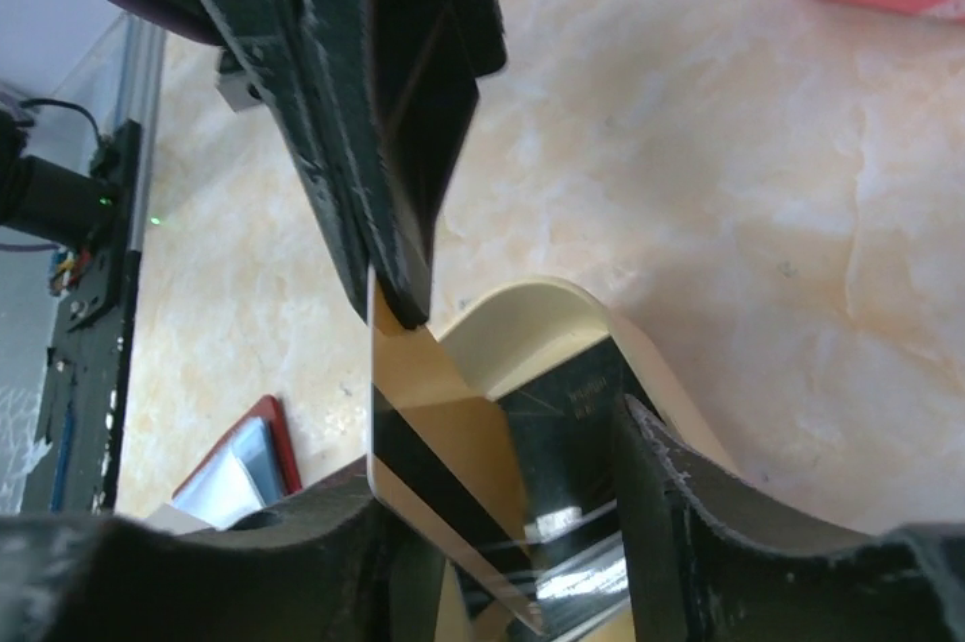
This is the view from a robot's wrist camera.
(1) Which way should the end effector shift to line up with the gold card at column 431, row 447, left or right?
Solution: Left.
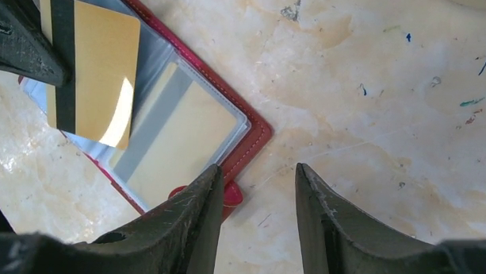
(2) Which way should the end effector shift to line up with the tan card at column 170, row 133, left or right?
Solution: Left.
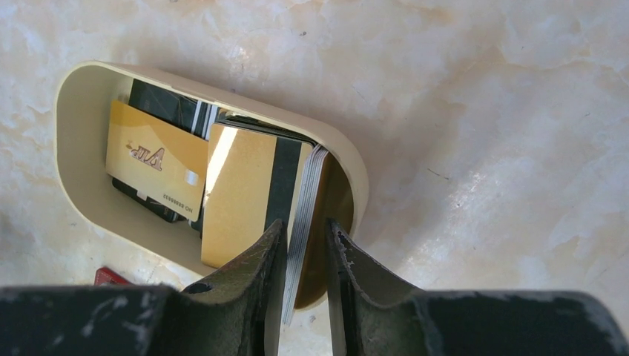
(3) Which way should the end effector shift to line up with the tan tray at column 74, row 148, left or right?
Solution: Left.
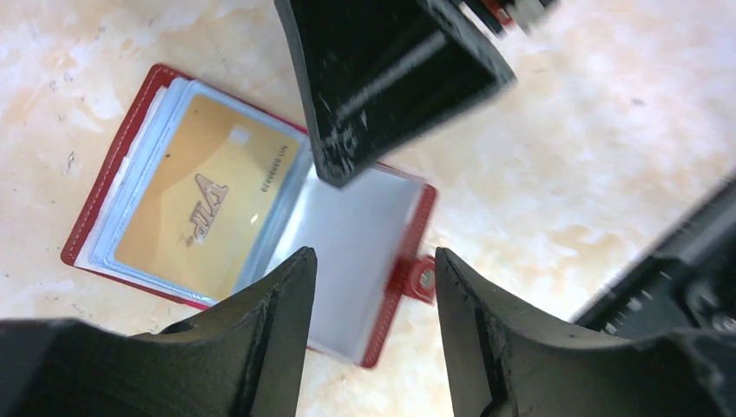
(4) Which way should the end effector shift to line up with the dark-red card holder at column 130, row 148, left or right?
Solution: Left.
